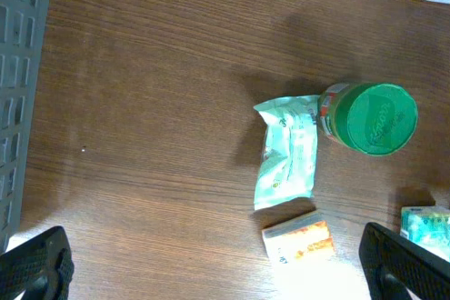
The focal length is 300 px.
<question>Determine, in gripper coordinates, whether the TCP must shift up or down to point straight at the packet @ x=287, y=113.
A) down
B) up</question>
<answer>A) down</answer>
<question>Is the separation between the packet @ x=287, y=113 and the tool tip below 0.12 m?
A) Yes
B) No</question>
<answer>B) No</answer>
